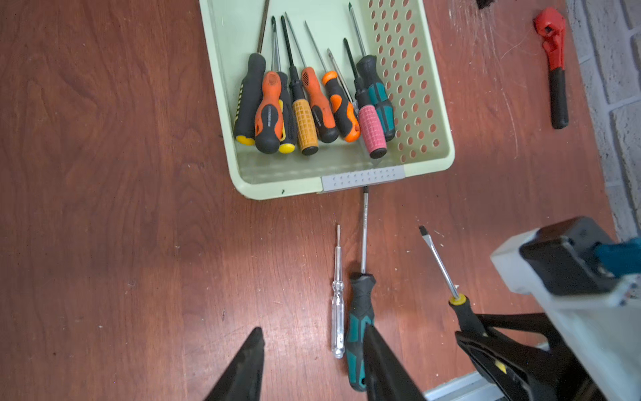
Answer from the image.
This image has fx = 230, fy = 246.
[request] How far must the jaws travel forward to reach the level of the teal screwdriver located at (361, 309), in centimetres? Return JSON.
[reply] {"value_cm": 10.2}
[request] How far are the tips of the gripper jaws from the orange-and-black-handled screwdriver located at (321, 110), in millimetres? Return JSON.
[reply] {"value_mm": 213}
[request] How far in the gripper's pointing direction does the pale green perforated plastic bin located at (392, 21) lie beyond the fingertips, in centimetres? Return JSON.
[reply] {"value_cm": 26.4}
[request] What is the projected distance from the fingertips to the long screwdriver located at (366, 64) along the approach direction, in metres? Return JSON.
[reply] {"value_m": 0.253}
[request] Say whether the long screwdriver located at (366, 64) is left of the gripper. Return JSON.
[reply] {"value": false}
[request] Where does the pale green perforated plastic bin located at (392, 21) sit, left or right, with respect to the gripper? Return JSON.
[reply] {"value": "right"}
